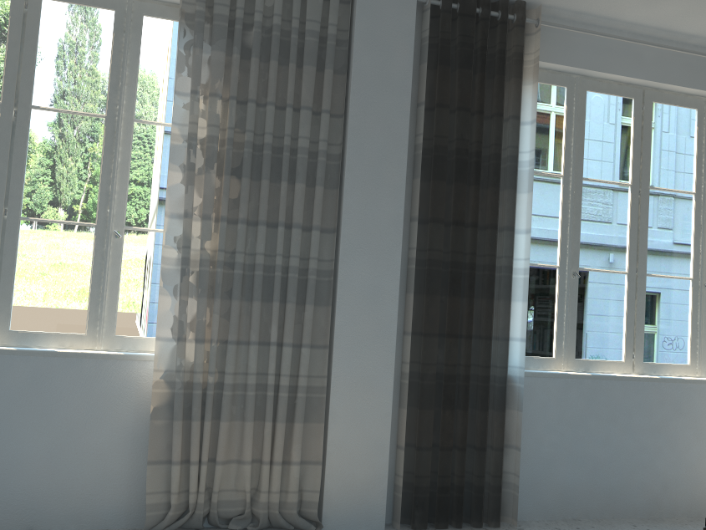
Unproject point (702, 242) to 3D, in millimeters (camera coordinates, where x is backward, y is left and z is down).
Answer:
(-5218, -2457, -162)

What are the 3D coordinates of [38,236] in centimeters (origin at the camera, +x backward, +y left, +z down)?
(-397, 168, -15)

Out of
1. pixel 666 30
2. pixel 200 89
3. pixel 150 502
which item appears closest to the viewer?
pixel 150 502

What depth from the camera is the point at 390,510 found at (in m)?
4.38

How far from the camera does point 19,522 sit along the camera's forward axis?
380 centimetres

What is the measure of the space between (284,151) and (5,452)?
84.6 inches

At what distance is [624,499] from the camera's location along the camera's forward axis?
4.85 m

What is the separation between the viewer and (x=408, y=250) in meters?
4.40

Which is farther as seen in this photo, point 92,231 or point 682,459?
point 682,459

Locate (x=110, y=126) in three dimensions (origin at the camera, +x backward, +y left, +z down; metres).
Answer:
(-4.09, 1.34, -0.77)

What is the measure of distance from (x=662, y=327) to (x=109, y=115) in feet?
12.6

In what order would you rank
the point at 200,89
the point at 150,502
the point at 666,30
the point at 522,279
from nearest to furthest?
1. the point at 150,502
2. the point at 200,89
3. the point at 522,279
4. the point at 666,30

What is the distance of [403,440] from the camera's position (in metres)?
4.28

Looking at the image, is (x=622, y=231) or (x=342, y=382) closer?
(x=342, y=382)

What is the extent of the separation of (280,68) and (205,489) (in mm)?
2383

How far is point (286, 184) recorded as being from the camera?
4170 mm

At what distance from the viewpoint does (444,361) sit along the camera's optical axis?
4379mm

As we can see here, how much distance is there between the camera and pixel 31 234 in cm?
396

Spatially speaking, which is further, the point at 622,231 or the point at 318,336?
the point at 622,231

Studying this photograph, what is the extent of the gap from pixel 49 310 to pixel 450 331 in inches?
88.5

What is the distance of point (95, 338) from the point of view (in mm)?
4026

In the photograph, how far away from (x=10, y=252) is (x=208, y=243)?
104 cm

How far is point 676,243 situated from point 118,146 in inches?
148
